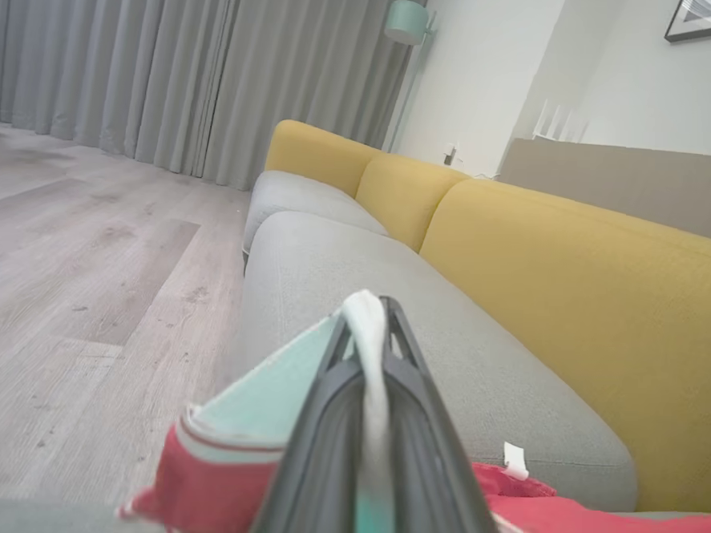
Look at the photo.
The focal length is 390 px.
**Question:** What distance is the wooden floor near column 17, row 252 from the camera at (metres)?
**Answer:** 1.21 metres.

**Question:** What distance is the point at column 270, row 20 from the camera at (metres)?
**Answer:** 3.04 metres.

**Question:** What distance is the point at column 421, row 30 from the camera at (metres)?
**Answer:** 2.76 metres.

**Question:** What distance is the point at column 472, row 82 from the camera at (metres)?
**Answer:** 2.17 metres.

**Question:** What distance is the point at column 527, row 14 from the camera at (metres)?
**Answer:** 1.79 metres.

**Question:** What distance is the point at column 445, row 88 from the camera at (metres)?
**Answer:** 2.49 metres.

